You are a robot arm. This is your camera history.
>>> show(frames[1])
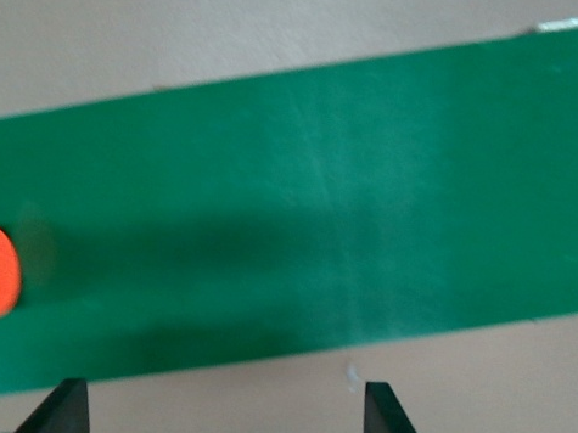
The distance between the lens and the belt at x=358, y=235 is 0.25 m.
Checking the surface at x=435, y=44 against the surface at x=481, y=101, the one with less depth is the surface at x=481, y=101.
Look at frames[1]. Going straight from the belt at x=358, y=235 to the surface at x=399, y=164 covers 0.04 m.
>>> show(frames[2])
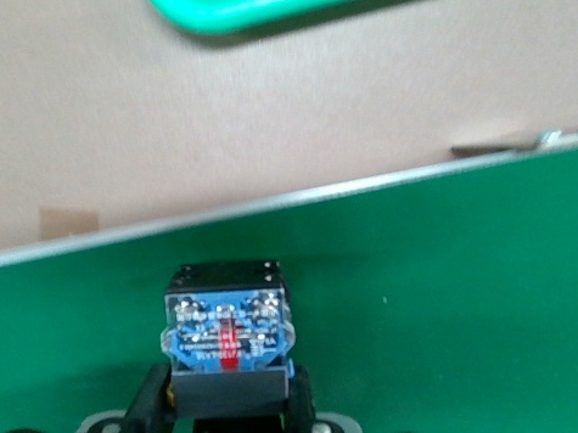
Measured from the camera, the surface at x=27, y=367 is 0.16 m away.
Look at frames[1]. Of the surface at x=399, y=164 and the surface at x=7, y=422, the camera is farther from the surface at x=7, y=422.
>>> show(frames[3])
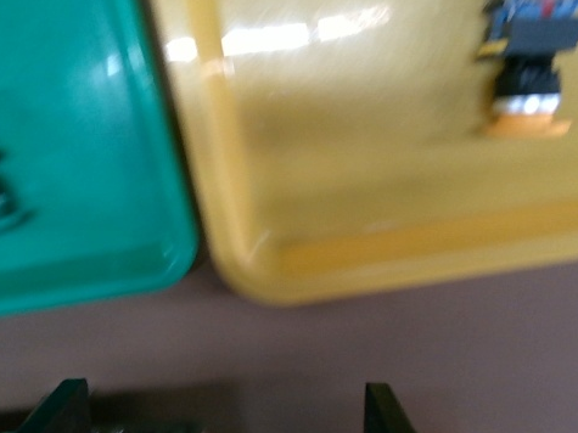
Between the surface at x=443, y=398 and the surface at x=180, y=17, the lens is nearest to the surface at x=180, y=17.
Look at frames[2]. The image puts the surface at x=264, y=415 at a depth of 0.14 m.
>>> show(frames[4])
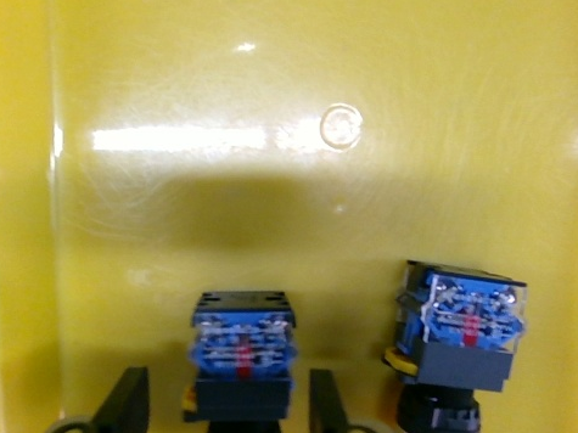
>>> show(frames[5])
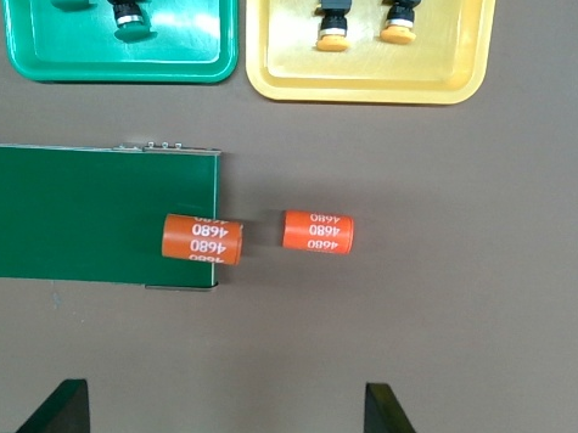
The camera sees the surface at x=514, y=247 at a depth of 0.62 m.
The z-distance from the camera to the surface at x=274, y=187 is 0.58 m.
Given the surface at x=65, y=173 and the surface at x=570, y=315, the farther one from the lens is the surface at x=570, y=315.
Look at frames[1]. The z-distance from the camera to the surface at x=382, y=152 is 0.24 m.
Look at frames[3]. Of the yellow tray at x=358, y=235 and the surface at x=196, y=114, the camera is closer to the surface at x=196, y=114.
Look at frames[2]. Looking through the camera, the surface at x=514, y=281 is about 0.16 m away.
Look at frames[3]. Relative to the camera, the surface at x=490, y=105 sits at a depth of 0.26 m.
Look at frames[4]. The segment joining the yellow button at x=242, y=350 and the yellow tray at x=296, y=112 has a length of 0.09 m.
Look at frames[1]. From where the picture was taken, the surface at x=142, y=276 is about 0.24 m away.
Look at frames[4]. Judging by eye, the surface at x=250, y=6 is 0.17 m from the camera.
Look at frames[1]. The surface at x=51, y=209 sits 0.23 m from the camera.
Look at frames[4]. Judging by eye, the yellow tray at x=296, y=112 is 0.18 m from the camera.
